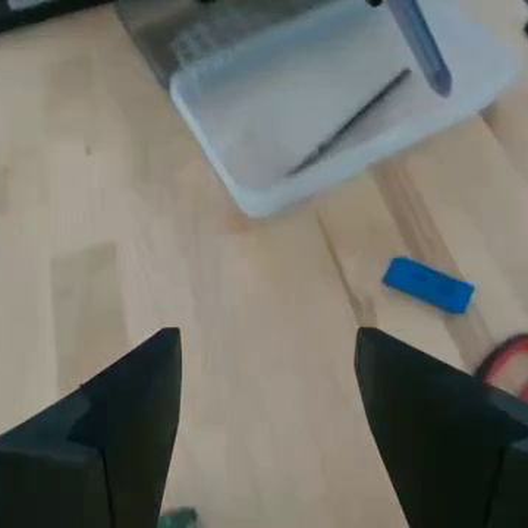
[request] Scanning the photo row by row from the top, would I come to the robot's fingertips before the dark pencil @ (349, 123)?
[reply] no
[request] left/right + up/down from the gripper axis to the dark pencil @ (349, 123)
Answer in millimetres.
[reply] right: 78 mm, up: 36 mm
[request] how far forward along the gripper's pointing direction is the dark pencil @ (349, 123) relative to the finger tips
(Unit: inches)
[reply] 10.5 in
